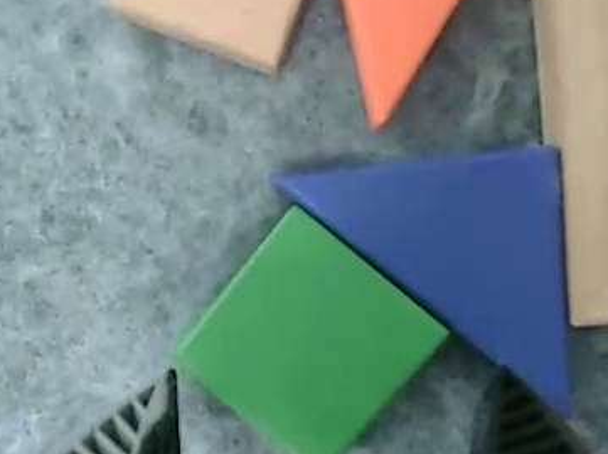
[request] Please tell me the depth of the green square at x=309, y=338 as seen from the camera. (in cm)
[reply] Depth: 13.4 centimeters.
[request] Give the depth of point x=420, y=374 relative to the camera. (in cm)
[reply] Roughly 14.3 centimeters.
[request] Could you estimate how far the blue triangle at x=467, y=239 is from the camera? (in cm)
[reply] The blue triangle at x=467, y=239 sits about 13.4 centimeters away.
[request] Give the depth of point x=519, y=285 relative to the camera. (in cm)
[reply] 13.4 centimeters or so.
